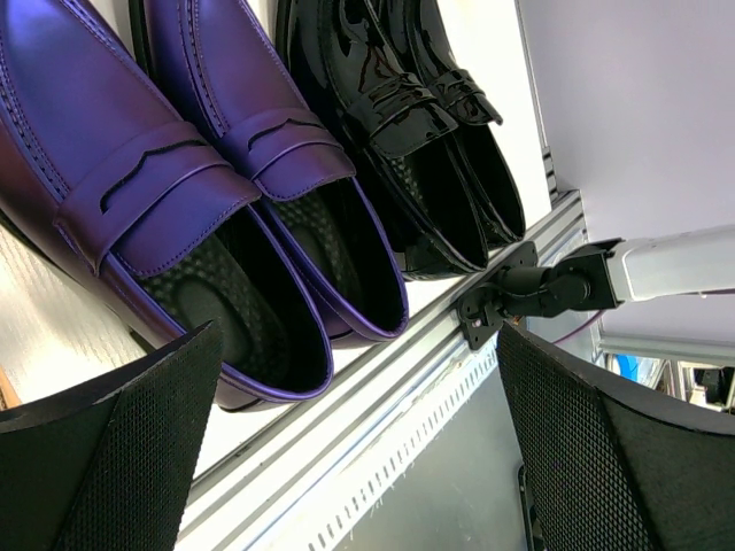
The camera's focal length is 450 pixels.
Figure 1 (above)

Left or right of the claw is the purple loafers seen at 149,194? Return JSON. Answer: {"answer": "left"}
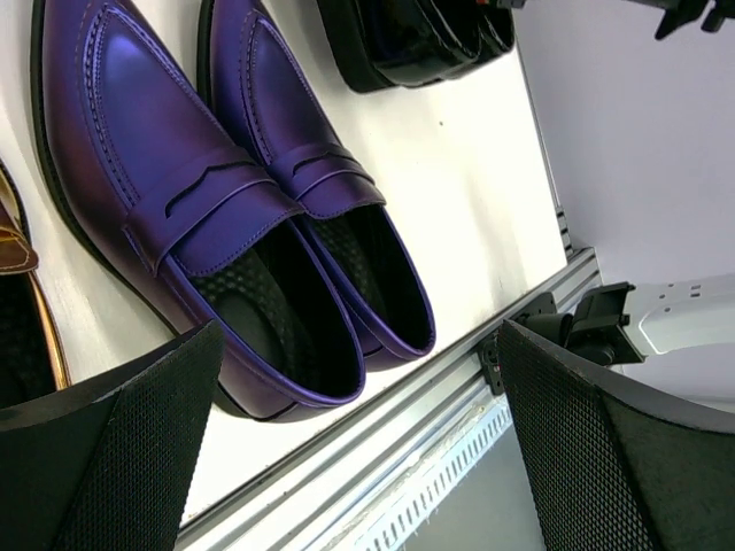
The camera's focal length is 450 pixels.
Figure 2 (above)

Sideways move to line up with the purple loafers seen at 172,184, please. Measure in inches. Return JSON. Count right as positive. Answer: {"right_in": -4}
